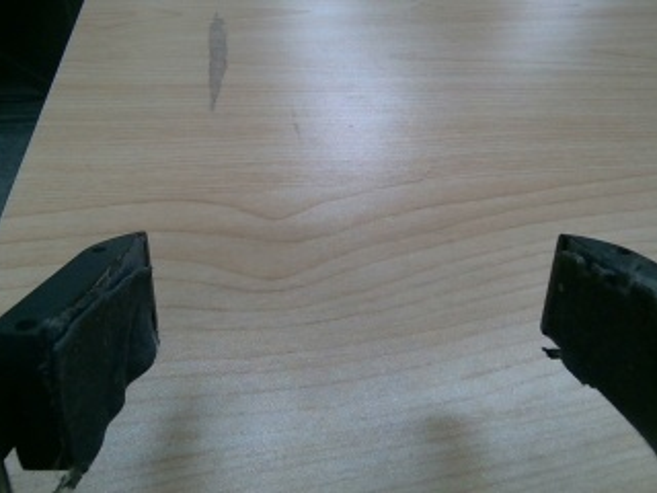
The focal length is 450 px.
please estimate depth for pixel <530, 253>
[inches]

6.0 in

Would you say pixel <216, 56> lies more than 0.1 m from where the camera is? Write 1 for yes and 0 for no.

1

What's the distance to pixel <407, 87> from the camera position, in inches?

8.4 in

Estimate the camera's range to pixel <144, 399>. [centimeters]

11.0 cm

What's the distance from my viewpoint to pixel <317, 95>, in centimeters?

20.2 cm

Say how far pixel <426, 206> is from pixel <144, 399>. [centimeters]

11.1 cm

